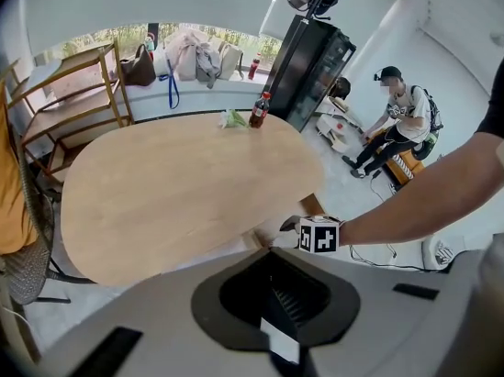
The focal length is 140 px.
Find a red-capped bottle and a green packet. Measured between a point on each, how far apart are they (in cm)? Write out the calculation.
Red-capped bottle: pixel (261, 105), depth ≈ 51.8 cm
Green packet: pixel (230, 118), depth ≈ 53.3 cm
Difference in the image plane ≈ 13.3 cm
Depth difference = 53.3 − 51.8 = 1.5 cm
Total distance = √(difference in the image plane² + depth difference²) = √(13.3² + 1.5²) = 13.4 cm
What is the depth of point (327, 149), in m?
1.699
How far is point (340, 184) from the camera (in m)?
1.402
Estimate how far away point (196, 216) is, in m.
0.323
